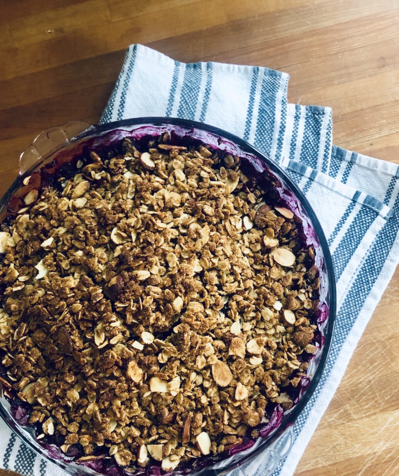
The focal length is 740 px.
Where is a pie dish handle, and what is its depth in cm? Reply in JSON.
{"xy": [51, 143], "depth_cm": 56.3}
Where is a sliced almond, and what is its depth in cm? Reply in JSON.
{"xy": [186, 430], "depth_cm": 48.7}
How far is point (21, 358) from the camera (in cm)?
50.0
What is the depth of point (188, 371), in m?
0.49
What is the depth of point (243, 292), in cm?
50.5
